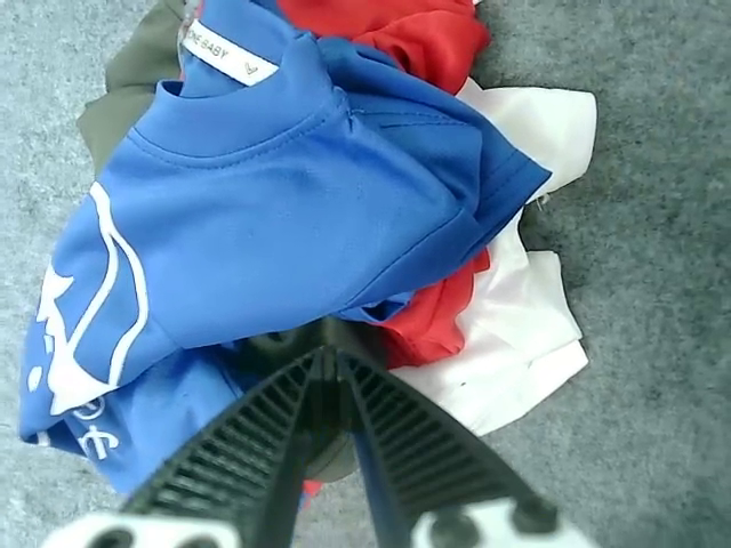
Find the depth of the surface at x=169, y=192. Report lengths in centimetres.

It's 19.0 cm away.

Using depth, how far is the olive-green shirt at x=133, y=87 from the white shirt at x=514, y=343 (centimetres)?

About 20.8 cm.

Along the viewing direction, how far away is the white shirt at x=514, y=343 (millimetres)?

Depth: 216 mm.

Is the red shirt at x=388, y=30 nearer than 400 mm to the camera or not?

yep

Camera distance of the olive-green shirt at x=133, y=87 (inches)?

Approximately 9.5 in.

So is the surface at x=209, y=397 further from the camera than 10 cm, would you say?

yep

